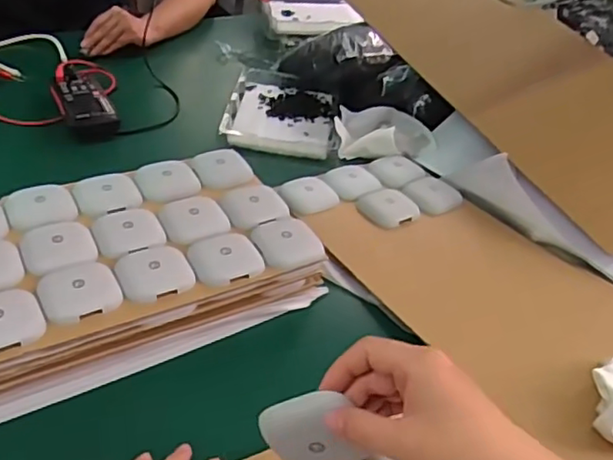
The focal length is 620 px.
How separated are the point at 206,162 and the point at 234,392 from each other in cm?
26.0

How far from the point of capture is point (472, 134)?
86.8cm

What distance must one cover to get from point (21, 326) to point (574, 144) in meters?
0.675

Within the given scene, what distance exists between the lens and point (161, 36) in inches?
42.66

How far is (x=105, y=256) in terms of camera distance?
57.8cm

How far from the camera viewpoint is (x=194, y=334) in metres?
0.581

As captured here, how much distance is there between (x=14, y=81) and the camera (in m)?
0.907

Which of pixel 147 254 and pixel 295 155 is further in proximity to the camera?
pixel 295 155

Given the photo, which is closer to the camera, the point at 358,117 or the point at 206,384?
the point at 206,384

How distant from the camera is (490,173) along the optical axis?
2.597 ft

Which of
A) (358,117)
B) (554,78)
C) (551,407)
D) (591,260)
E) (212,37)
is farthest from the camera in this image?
(212,37)

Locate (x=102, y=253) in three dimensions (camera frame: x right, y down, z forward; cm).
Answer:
(-19.5, 2.2, 58.1)

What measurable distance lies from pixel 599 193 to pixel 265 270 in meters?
0.448

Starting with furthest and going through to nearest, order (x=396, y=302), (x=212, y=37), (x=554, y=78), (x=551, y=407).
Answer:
(x=212, y=37)
(x=554, y=78)
(x=396, y=302)
(x=551, y=407)

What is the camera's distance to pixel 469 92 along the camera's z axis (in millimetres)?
885

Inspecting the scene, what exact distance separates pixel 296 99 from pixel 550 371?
574 mm

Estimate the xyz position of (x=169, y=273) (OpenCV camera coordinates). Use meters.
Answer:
(-0.128, 0.040, 0.566)

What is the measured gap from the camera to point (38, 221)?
1.983ft

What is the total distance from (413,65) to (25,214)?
2.030 ft

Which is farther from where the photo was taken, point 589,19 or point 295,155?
point 589,19

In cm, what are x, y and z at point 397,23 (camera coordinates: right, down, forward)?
(14.3, -32.6, 97.4)

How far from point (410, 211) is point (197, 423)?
1.149ft

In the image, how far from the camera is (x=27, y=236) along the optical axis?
1.887ft
